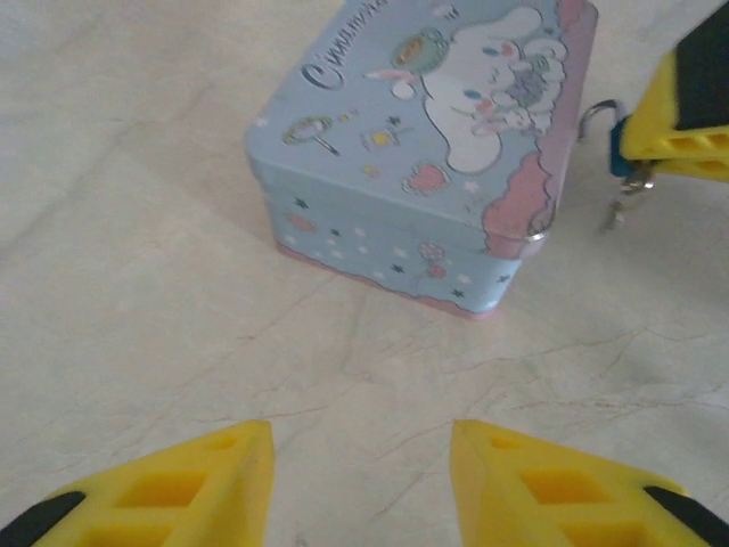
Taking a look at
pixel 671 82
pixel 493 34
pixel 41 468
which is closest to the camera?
pixel 671 82

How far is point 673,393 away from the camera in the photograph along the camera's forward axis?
206mm

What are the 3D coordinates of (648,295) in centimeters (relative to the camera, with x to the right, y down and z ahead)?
(15.2, 1.1, 23.2)

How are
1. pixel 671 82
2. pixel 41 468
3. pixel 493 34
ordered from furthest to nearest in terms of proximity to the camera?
pixel 493 34, pixel 41 468, pixel 671 82

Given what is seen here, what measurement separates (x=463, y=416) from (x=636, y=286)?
4.73 inches

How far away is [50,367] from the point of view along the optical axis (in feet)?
0.70

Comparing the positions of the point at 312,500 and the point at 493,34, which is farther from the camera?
the point at 493,34

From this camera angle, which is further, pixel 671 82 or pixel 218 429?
pixel 218 429

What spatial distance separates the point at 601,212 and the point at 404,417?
0.17m

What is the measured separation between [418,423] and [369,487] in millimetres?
34

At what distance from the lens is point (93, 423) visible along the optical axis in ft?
0.66

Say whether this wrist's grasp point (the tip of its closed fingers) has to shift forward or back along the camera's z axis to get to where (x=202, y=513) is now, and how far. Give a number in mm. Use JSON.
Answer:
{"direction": "back", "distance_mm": 34}

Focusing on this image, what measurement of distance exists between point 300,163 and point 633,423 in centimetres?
18.6

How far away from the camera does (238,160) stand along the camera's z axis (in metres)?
0.28

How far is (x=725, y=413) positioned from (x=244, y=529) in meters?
0.23

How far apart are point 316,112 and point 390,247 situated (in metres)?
0.07

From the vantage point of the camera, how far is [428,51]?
215 millimetres

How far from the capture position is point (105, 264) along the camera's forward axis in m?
0.24

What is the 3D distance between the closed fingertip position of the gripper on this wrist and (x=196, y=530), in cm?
4.3

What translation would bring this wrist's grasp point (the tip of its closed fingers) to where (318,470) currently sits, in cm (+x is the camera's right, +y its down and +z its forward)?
(-1.8, 4.8, 9.8)

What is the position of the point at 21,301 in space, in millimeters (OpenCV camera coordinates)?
(-177, 14, 232)

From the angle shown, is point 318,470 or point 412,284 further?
point 412,284

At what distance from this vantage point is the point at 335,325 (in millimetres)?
224

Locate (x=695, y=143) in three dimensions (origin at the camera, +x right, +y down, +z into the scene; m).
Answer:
(0.121, -0.047, 0.158)

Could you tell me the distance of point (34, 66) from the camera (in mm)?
332

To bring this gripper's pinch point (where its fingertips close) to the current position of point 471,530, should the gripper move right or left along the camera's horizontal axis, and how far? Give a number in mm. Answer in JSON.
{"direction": "right", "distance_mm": 20}

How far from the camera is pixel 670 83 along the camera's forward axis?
6.31 inches
